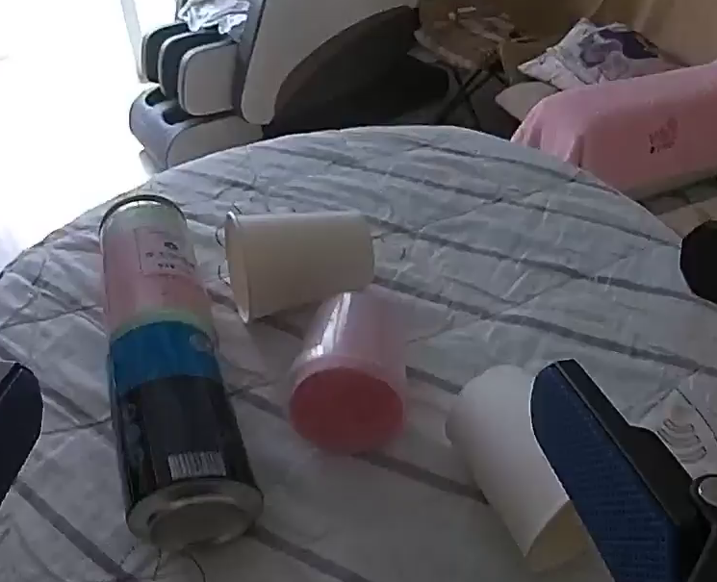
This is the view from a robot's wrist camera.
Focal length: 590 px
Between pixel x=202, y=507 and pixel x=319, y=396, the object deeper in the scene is pixel x=319, y=396.
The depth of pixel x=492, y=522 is 26.8 cm.
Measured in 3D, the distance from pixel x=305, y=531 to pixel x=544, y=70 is 135.5 cm.
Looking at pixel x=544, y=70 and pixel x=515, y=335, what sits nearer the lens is pixel x=515, y=335.
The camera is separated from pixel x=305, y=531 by 27.2 cm.
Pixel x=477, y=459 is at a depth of 26.1 cm.
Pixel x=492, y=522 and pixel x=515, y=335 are 12.8 cm apart.
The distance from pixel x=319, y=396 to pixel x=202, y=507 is 8.1 cm.
